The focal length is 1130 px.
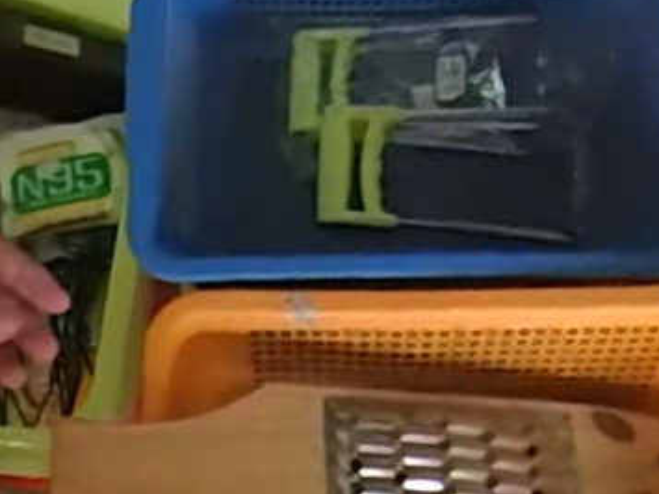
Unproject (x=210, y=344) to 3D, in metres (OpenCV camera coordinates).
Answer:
(-0.072, 0.059, 0.683)

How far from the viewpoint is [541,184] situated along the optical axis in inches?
32.75

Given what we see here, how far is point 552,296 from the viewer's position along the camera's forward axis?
0.672 metres

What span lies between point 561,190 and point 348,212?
15.4 centimetres

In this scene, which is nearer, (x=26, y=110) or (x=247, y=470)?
(x=247, y=470)

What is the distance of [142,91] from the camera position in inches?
29.56

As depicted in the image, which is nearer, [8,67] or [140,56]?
[140,56]

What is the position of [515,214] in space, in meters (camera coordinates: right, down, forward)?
(0.133, -0.023, 0.832)

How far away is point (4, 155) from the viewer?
119.8cm

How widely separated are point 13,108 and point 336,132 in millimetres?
522

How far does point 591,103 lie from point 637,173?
0.207 ft

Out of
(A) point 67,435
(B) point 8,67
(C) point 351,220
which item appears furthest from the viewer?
(B) point 8,67

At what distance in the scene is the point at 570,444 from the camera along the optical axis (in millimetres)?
689

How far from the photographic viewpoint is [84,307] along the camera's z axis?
3.827ft

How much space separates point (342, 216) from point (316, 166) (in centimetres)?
4.5

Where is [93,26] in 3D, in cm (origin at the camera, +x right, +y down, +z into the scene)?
(-24.3, -22.6, 116.5)

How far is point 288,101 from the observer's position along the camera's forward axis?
0.836m

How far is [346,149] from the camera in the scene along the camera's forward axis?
0.811 m

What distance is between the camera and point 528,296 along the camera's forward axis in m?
0.676

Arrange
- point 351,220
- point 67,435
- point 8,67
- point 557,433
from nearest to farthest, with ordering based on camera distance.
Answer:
point 67,435
point 557,433
point 351,220
point 8,67

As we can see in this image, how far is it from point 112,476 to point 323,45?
1.279ft

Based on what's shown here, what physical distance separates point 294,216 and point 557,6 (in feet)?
0.795

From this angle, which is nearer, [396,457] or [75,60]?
[396,457]
